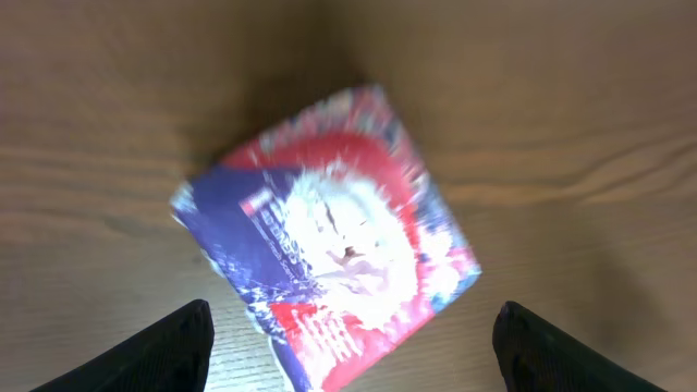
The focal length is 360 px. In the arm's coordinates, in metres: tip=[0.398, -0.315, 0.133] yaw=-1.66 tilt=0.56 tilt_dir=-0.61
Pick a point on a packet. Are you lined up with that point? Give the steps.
Packet: pixel (326, 250)
Where the gripper would land: (303, 273)
Gap right in the picture ~ 0.010 m
Gap up in the picture ~ 0.010 m
Picture right, in the arm's axes = (cos(yaw), sin(yaw)) = (cos(-1.66), sin(-1.66)) = (-0.089, -0.996)
Picture up, in the arm's axes = (-sin(yaw), cos(yaw)) = (0.996, -0.089)
Move = gap right * picture right + gap up * picture up = 0.010 * (-0.089, -0.996) + 0.010 * (0.996, -0.089) = (0.009, -0.011) m
Target = tip + move = (0.398, -0.315) + (0.009, -0.011) = (0.407, -0.326) m
Distance to move = sqrt(0.009**2 + (-0.011)**2) = 0.014 m
Lined up (within 0.02 m)? 0.014 < 0.02, so yes
